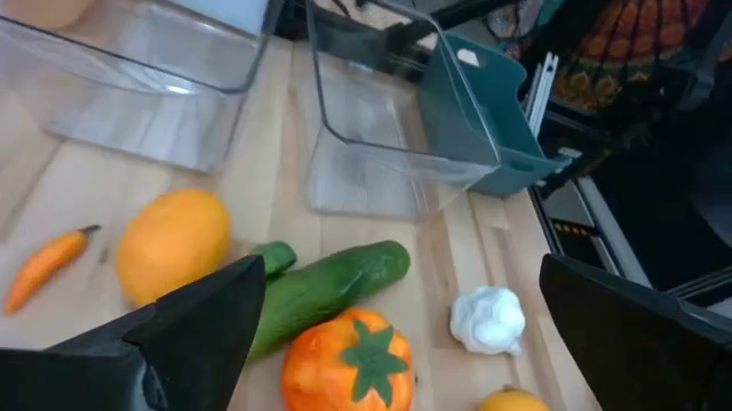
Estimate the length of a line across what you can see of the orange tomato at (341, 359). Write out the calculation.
Physical size: about 7.5 cm
Opposite edges: (285, 359), (412, 359)
Apparent size = 412 - 285 = 127 px
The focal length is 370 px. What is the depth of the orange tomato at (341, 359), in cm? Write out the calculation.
Depth = focal length * physical size / apparent size = 370 * 7.5 / 127 = 21.9 cm
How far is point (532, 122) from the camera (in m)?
0.516
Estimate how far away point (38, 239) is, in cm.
23.0
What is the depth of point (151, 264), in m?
0.205
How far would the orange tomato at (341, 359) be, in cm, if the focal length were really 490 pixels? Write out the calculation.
Depth = focal length * physical size / apparent size = 490 * 7.5 / 127 = 28.9 cm
